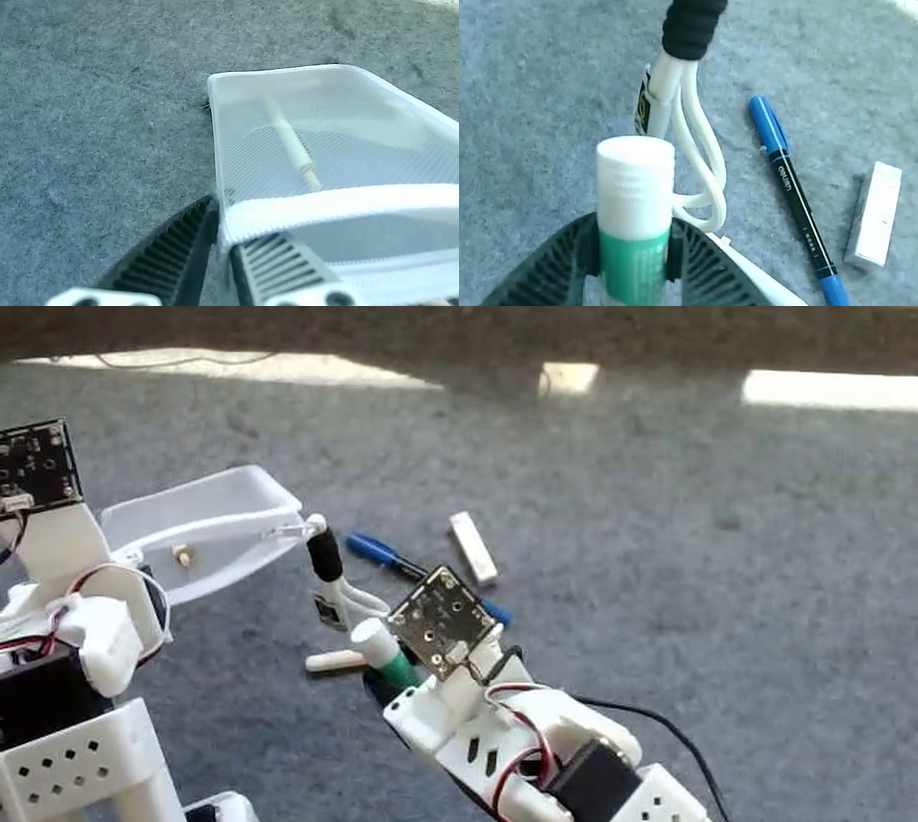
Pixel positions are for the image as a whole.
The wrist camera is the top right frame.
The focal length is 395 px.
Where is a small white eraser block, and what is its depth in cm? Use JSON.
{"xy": [873, 213], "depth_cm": 21.3}
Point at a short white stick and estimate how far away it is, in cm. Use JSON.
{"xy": [776, 291], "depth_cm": 20.0}
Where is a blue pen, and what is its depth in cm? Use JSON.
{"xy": [797, 211], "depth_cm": 22.2}
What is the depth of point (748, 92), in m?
0.266
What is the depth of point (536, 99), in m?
0.263
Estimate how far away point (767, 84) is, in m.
0.269
